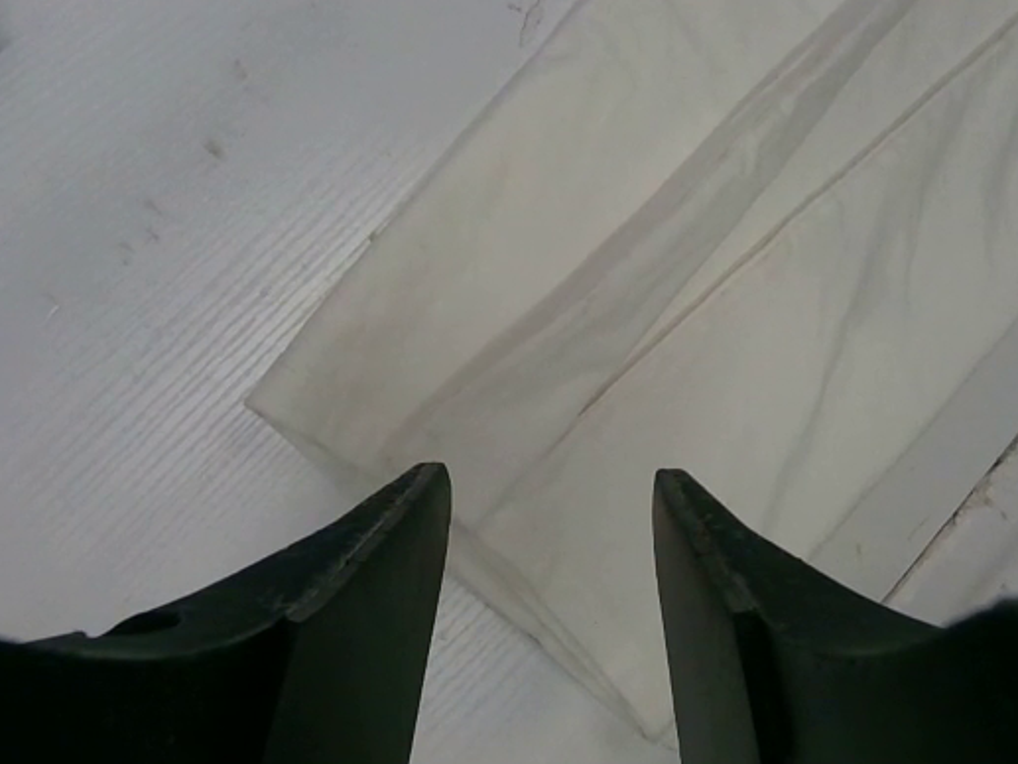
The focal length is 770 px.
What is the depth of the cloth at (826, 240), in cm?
34.2
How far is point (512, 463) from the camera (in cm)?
30.6
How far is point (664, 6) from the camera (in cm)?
31.4
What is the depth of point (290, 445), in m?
0.29
